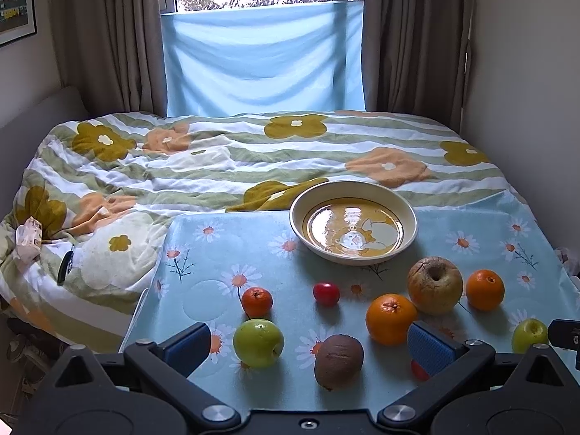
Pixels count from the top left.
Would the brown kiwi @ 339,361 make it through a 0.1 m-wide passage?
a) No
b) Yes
b) Yes
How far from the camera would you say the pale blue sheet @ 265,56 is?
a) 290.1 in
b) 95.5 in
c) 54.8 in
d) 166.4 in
c) 54.8 in
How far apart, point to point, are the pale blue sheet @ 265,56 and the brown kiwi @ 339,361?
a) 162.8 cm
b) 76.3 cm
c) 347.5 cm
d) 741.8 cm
a) 162.8 cm
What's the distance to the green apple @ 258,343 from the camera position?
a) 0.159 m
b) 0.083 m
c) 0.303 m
c) 0.303 m
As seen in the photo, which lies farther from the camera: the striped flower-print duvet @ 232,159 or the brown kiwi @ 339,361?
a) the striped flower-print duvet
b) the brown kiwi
a) the striped flower-print duvet
